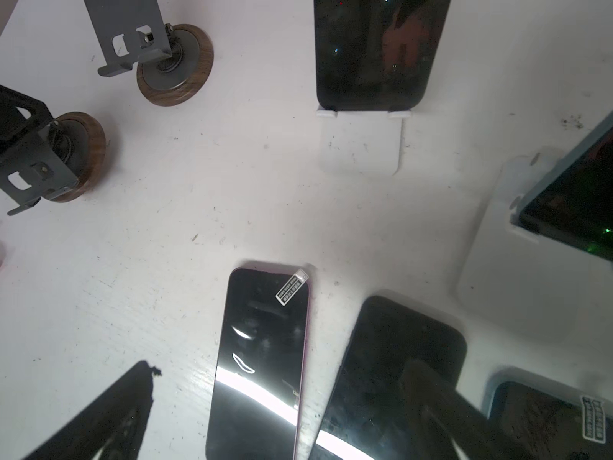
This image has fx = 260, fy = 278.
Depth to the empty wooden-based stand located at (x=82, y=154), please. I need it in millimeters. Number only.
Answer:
235
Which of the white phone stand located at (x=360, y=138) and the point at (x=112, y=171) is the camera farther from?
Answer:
point at (x=112, y=171)
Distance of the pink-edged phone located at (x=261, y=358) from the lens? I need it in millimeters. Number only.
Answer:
206
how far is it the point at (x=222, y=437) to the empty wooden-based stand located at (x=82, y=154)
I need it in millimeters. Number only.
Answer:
276
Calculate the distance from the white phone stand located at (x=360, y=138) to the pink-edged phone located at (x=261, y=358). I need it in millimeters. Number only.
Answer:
189
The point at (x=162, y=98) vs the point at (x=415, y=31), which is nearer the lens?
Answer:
point at (x=415, y=31)
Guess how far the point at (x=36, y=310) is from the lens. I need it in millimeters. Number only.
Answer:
248
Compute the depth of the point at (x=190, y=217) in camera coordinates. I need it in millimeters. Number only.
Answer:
242
